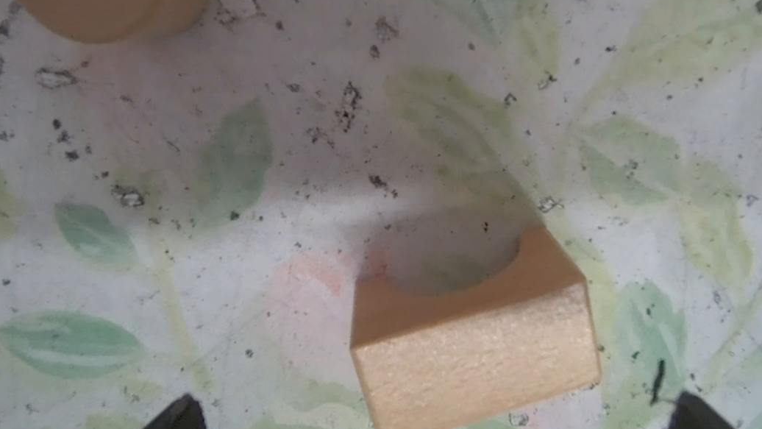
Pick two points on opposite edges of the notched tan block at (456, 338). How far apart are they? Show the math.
Physical size ≈ 5.8 cm
Edge pixels: (355, 368), (588, 300)
Size in pixels = √((588 - 355)² + (368 - 300)²) = 243 px
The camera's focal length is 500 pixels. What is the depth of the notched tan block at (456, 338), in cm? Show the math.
Distance = focal length × physical size / size in pixels = 500 × 5.8 / 243 = 11.9 cm
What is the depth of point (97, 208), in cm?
13.2
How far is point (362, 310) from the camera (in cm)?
13.3
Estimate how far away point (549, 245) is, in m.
0.143
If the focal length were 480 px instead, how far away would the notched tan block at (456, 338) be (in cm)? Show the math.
Distance = focal length × physical size / size in pixels = 480 × 5.8 / 243 = 11.5 cm
